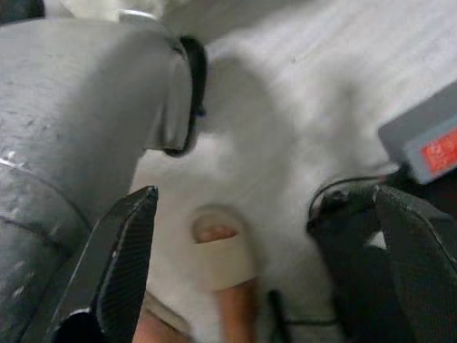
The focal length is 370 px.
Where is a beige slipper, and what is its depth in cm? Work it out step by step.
Position in the image: (234, 263)
Edge pixels: (213, 206), (234, 285)
Size in pixels = sqrt((234 - 213)^2 + (285 - 206)^2) = 82 px
Real size ≈ 14.2 cm
Distance = focal length * real size / size in pixels = 370 * 14.2 / 82 = 64.1 cm
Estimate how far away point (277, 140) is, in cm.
63.0
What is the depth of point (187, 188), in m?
0.65
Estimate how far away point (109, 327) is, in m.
0.07
